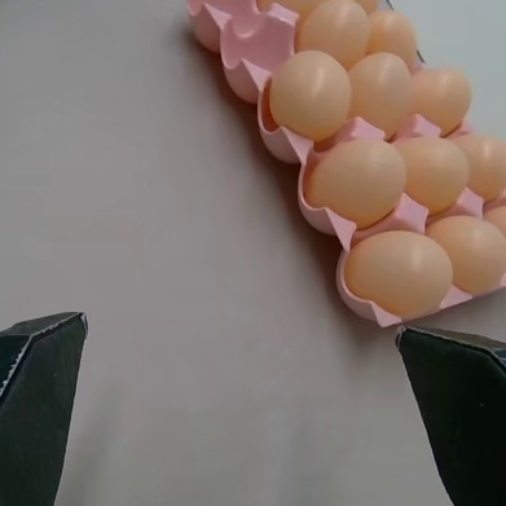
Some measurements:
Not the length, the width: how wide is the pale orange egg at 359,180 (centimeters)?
3.9 cm
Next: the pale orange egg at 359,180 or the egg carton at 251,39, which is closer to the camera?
the pale orange egg
